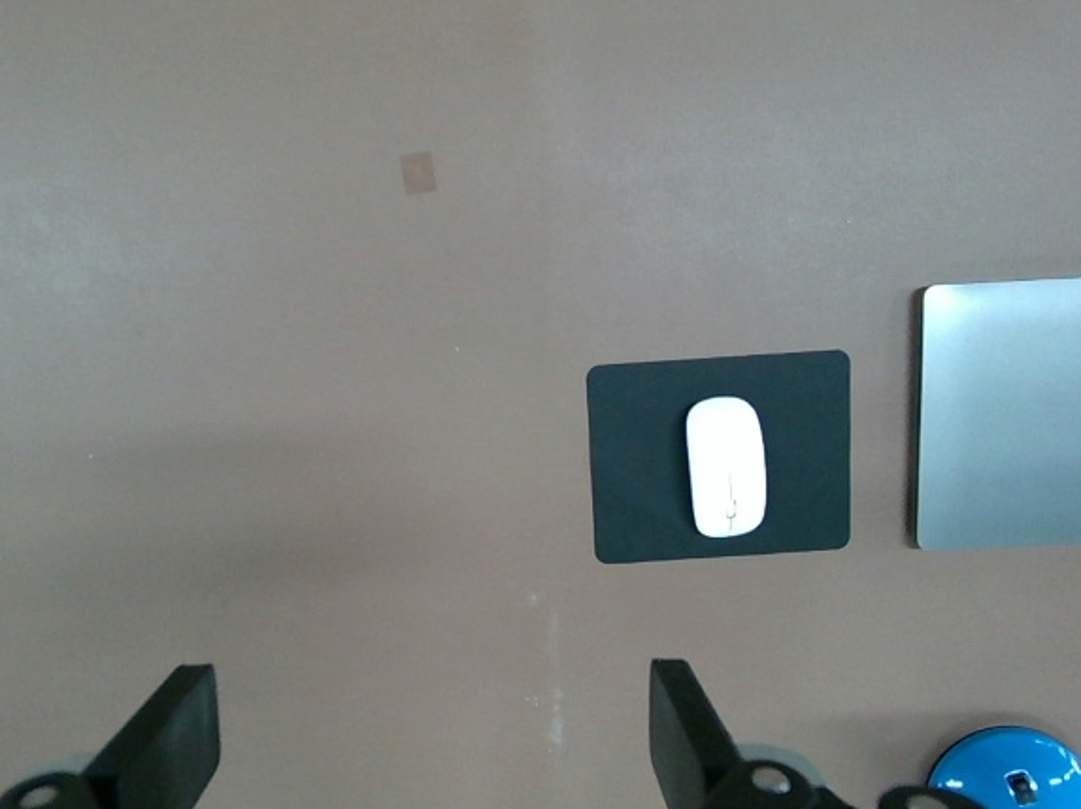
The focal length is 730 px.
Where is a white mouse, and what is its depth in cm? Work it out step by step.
Position in the image: (727, 461)
Opposite edges: (720, 396), (734, 537)
Apparent span = √((734 − 720)² + (537 − 396)²) = 142 px
Actual span ≈ 11.1 cm
Depth = focal length × actual span / apparent span = 730 × 11.1 / 142 = 57.1 cm
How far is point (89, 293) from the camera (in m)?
0.570
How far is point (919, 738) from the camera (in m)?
0.613
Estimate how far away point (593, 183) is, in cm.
55.4
